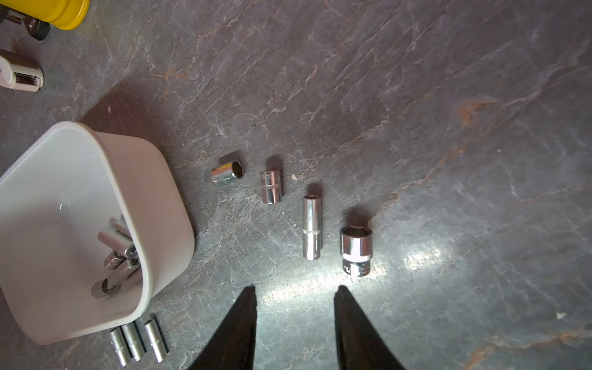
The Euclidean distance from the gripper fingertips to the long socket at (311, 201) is 3.1in.
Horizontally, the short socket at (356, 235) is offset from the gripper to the right.
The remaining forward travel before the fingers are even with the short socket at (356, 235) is 2.2in.
